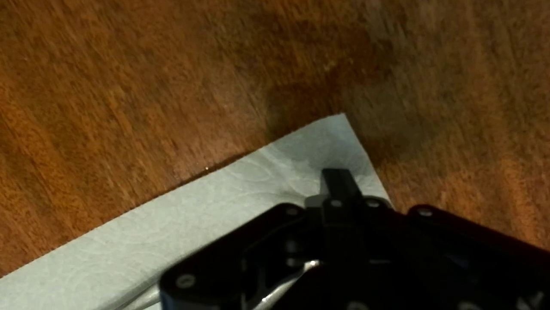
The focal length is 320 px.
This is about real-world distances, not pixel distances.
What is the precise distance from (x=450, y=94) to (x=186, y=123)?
5.31 inches

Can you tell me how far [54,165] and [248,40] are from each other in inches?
4.93

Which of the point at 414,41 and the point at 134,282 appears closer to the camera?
the point at 414,41

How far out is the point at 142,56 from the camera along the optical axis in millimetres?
156

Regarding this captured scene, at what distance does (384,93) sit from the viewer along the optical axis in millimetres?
158

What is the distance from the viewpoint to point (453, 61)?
0.502 ft

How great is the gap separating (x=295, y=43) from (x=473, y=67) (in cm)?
8.7

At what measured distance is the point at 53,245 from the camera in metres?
0.19

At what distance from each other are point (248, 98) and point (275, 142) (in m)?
0.03

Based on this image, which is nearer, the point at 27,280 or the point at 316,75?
the point at 316,75

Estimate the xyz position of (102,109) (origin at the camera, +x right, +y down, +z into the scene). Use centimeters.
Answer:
(-9.0, -2.4, 16.3)

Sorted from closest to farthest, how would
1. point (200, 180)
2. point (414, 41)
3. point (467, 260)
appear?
point (467, 260) → point (414, 41) → point (200, 180)

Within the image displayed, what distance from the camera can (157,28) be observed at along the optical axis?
15.2 centimetres

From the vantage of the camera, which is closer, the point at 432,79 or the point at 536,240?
the point at 432,79

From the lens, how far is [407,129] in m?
0.16

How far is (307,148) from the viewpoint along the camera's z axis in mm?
166

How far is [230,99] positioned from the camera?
16.1 cm

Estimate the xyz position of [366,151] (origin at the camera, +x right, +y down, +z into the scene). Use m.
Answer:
(0.047, -0.002, 0.167)

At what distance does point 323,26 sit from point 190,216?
12.2 centimetres

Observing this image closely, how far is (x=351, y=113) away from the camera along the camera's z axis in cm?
16.1

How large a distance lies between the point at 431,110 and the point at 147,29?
0.478 ft

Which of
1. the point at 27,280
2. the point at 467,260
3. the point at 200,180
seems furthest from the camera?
the point at 27,280

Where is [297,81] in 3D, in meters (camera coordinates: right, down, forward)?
(0.010, -0.037, 0.157)
